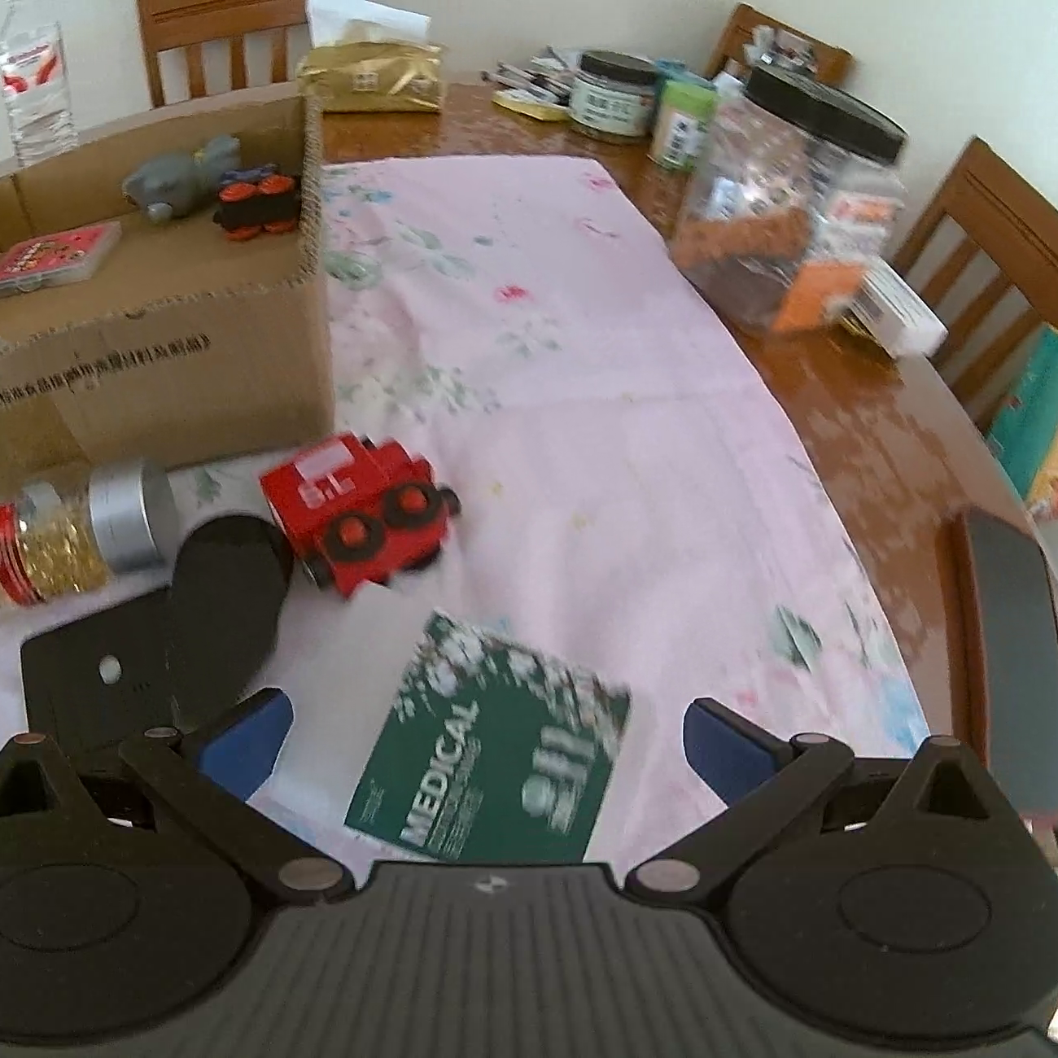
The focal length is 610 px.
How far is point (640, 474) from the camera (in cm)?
23.3
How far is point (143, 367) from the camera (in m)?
0.163
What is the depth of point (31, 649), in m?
0.163
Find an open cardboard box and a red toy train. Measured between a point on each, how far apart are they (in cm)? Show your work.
Open cardboard box: at (105, 383), depth ≈ 16.2 cm
Red toy train: at (361, 509), depth ≈ 18.5 cm
Gap across the image ≈ 9.5 cm
Depth gap = 18.5 - 16.2 = 2.3 cm
Distance = √(gap across the image² + depth gap²) = √(9.5² + 2.3²) = 9.8 cm
